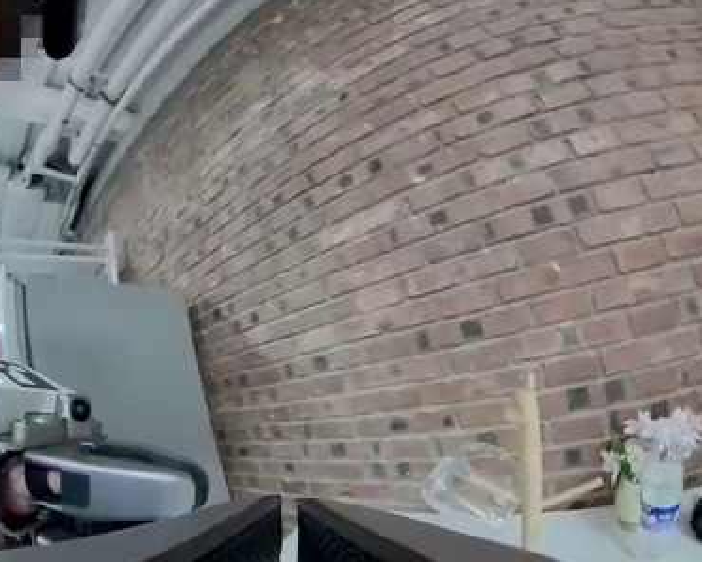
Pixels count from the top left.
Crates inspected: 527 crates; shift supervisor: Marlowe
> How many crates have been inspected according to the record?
527 crates
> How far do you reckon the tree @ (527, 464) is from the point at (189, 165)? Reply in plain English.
Between the tree @ (527, 464) and the point at (189, 165), the distance is 127.8 cm.
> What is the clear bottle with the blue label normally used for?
Holding drinking water
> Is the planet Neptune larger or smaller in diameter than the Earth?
Neptune is larger in diameter than the Earth.
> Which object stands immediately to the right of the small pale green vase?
A clear bottle
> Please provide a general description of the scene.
A brick wall fills most of the view, with white pipes at the upper left and a grey panel below them. Part of a robotic device is visible at the lower left. At the lower right, a white surface holds a wooden stand, a clear vessel, pale flowers and a bottle.
